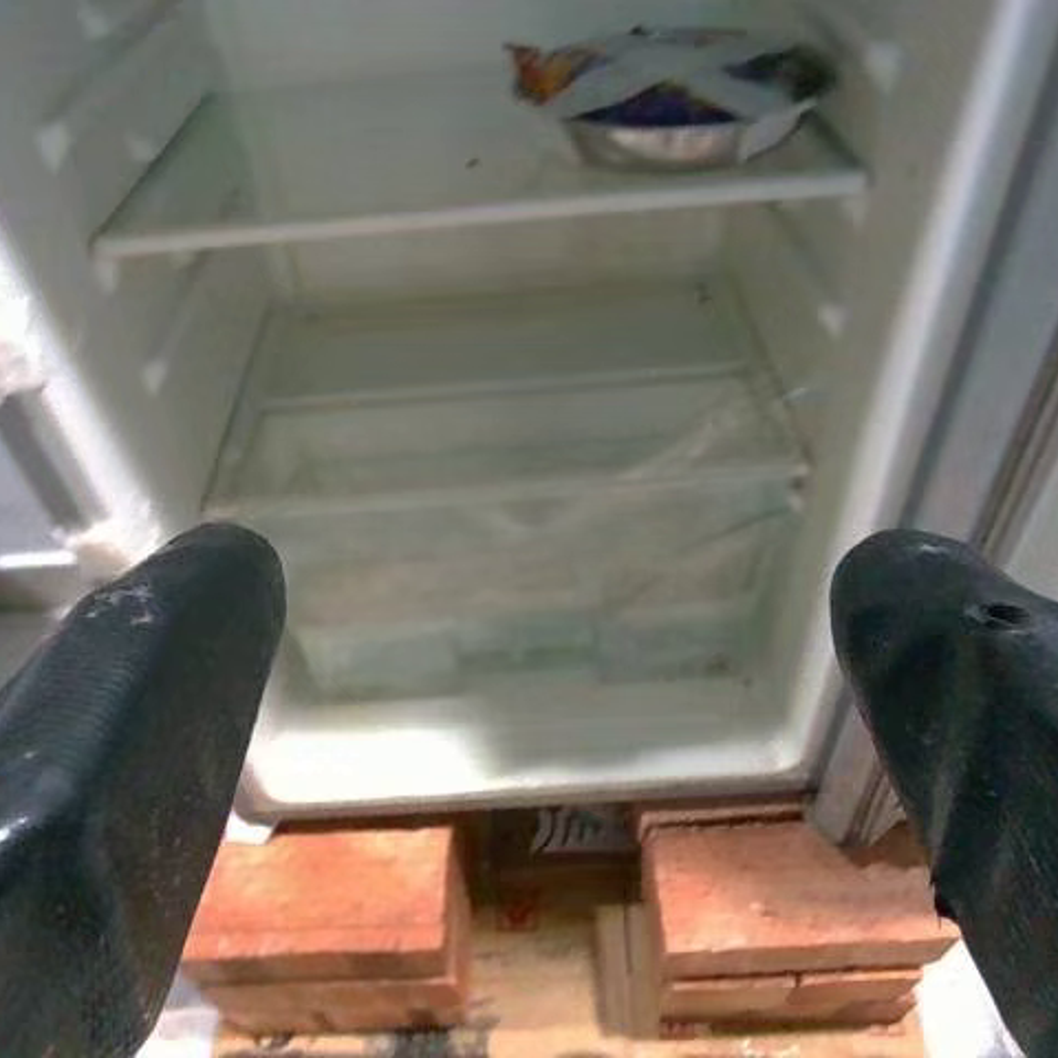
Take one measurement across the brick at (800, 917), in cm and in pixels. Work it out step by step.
Real size ≈ 10.2 cm
Endpoints: (795, 822), (803, 971)
Size in the image = √((803 − 795)² + (971 − 822)²) = 149 px
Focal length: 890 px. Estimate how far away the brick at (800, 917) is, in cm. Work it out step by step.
Depth = focal length × real size / size in the image = 890 × 10.2 / 149 = 60.9 cm
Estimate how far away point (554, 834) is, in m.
0.86
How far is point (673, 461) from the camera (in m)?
0.55
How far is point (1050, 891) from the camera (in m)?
0.07
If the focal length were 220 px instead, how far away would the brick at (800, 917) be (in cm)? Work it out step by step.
Depth = focal length × real size / size in the image = 220 × 10.2 / 149 = 15.1 cm
